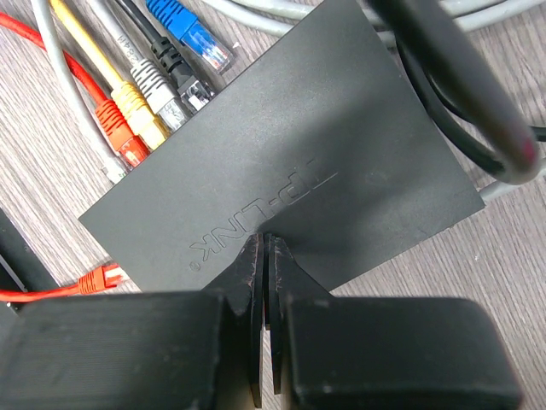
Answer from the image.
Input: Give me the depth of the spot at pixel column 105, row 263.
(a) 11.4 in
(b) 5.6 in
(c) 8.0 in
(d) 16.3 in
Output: c
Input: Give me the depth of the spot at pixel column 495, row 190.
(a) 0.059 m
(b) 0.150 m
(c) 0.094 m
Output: b
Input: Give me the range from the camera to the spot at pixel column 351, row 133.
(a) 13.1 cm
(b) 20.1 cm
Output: a
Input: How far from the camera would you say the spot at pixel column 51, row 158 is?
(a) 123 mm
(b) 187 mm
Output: b
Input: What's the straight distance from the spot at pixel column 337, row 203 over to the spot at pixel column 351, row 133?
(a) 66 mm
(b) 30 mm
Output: b
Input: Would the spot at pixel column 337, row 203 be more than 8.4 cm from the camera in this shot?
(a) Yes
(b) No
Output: a
